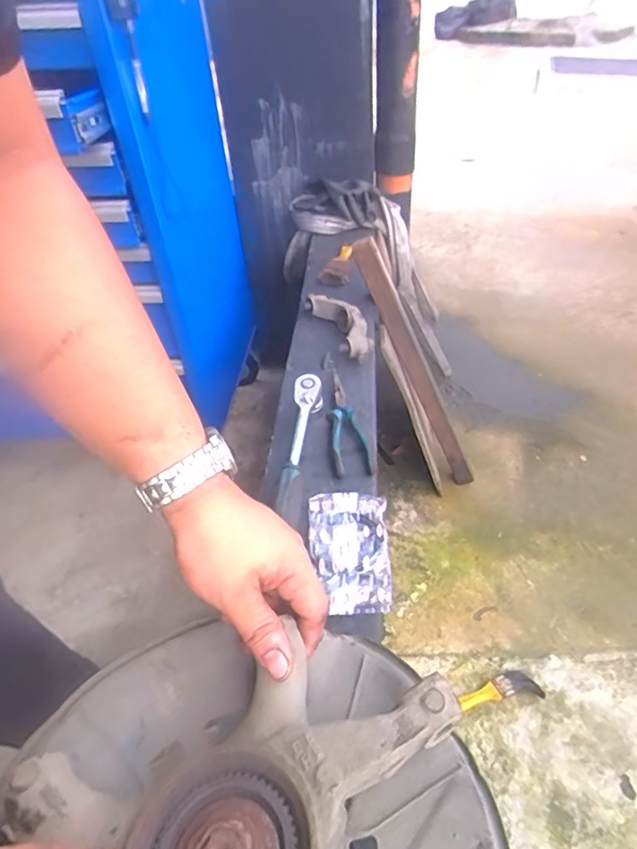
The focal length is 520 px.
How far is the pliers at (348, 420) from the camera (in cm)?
68.2
